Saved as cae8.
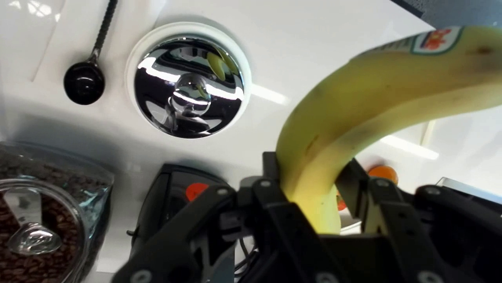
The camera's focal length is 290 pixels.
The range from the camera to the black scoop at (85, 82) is 31.5 cm.
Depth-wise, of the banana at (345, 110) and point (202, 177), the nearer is the banana at (345, 110).
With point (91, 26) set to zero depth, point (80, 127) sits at 5.7 cm.
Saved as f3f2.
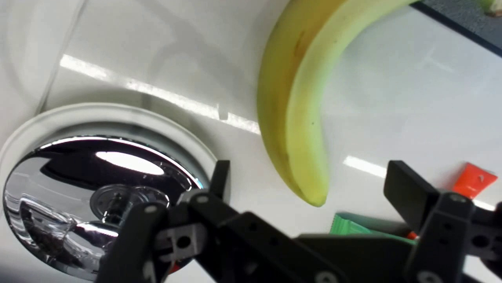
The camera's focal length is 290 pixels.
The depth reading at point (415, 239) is 24.3 cm.
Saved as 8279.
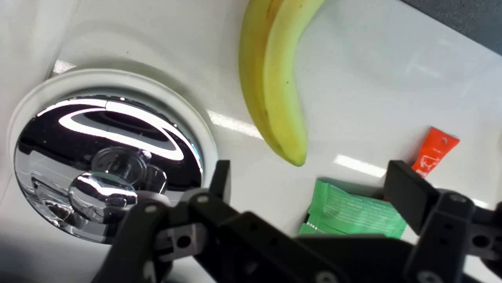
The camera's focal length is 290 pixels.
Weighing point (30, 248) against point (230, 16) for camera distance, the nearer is point (230, 16).
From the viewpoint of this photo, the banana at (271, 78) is 17.8 cm away.
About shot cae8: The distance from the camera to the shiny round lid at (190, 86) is 33.7 cm.
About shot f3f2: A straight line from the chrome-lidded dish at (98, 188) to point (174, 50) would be 9.6 cm long.
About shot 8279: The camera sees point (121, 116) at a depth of 19.1 cm.
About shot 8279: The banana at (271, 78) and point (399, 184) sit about 9.4 cm from each other.
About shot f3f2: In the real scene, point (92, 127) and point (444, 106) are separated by 22.5 cm, point to point.
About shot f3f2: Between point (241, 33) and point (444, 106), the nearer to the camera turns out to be point (241, 33).
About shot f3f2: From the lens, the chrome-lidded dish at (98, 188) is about 17.7 cm away.
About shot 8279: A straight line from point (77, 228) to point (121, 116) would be 9.8 cm long.
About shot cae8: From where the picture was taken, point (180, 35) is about 31.5 cm away.
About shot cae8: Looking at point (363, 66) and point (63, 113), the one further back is point (63, 113).
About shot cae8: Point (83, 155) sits 38.5 cm from the camera.
